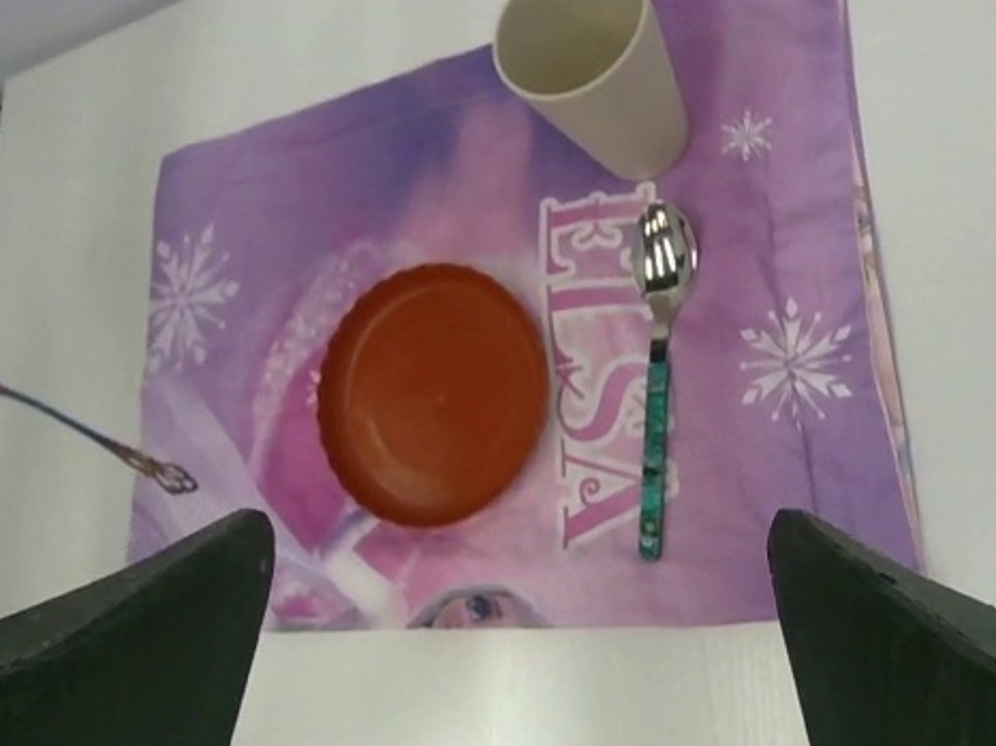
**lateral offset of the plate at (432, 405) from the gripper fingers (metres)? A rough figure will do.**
left 0.07

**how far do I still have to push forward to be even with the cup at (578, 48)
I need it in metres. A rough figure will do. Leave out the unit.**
0.40

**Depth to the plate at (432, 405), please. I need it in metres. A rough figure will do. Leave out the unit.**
0.56

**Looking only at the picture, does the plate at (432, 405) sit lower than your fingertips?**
no

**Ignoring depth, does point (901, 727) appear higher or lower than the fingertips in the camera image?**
lower

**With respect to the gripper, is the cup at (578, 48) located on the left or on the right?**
right

